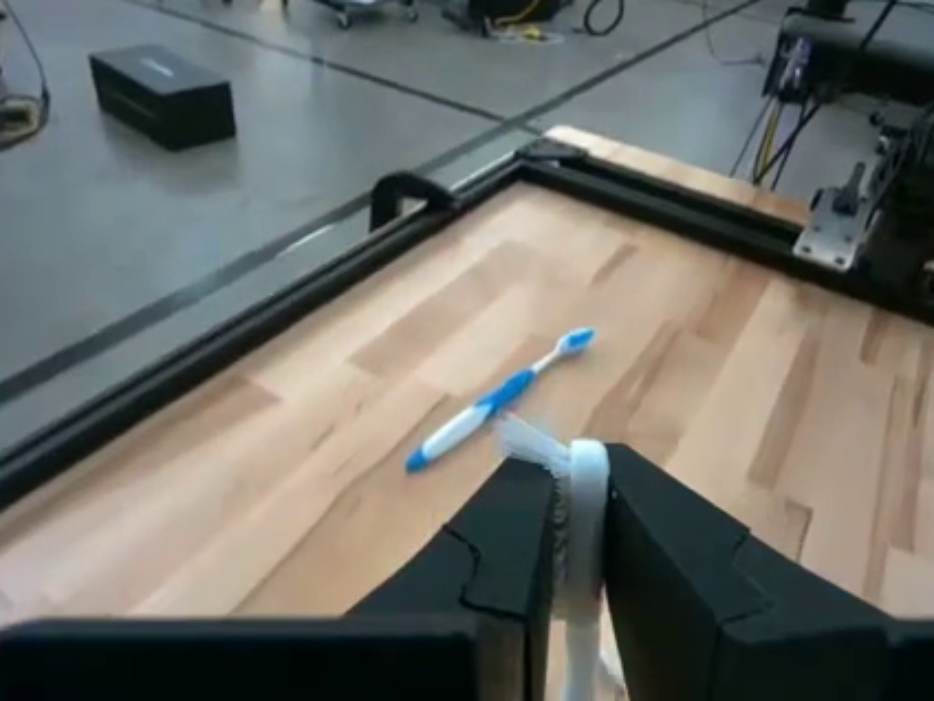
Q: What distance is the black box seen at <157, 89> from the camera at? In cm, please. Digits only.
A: 244.4
